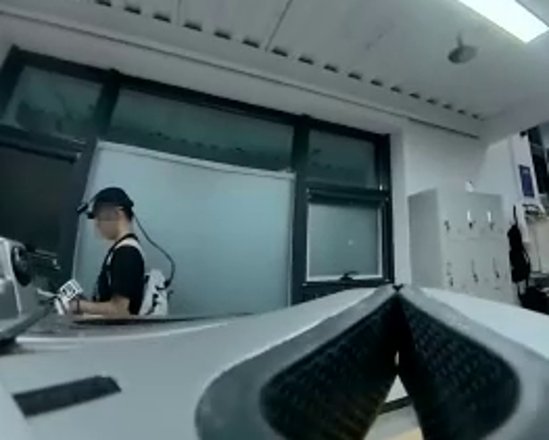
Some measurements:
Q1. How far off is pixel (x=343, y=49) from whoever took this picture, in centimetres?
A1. I'd estimate 219.4 cm.

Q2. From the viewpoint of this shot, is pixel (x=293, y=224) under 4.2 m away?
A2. yes

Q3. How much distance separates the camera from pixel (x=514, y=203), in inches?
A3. About 119.6 in.

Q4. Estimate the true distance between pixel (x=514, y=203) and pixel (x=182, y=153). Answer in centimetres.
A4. Around 356.8 cm.

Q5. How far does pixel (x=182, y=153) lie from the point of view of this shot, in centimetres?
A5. Maybe 269.1 cm.

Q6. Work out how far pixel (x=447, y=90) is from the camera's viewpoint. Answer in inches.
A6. About 98.7 in.

